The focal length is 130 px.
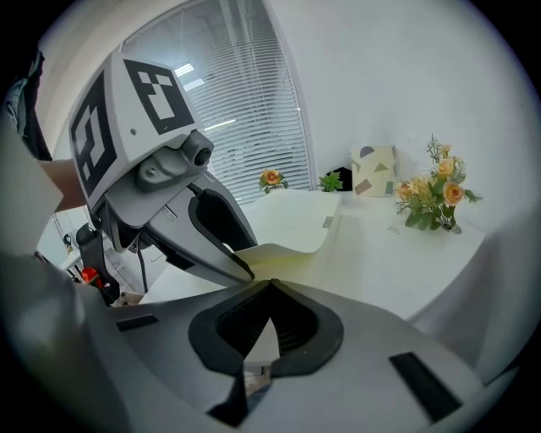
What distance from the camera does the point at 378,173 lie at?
0.36 meters

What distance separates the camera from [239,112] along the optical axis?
502mm

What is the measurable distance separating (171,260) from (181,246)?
0.03 meters

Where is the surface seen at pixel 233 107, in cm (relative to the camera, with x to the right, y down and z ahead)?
(-18.2, -52.1, 49.0)

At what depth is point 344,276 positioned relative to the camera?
6.36 inches

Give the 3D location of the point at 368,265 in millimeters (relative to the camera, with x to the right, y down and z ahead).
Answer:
(149, 75, 164)

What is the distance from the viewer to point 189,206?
104mm

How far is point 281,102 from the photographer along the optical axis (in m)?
0.50

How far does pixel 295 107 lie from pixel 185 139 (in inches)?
25.31

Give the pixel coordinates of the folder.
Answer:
(296, 221)

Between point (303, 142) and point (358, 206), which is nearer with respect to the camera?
point (358, 206)

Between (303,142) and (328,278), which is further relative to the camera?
(303,142)

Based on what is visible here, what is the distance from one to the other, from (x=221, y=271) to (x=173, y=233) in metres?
0.05

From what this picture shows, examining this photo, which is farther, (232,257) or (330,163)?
(330,163)

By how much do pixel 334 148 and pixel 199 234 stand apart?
66.8 cm

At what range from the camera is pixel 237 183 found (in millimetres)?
637

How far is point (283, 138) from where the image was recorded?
1.857 feet

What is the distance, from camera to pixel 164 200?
3.45 inches
